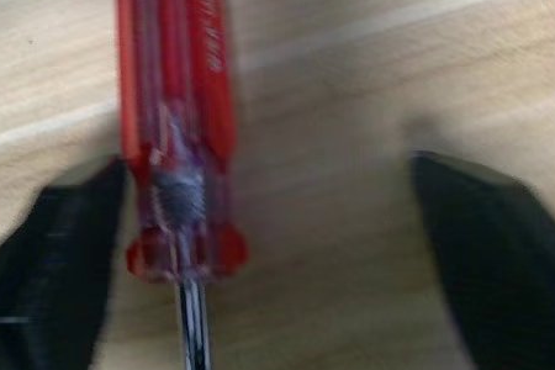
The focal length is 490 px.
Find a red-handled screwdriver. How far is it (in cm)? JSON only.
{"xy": [178, 78], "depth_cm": 10.0}
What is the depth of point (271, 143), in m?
0.113
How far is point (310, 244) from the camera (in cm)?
10.4
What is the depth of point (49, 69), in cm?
12.5
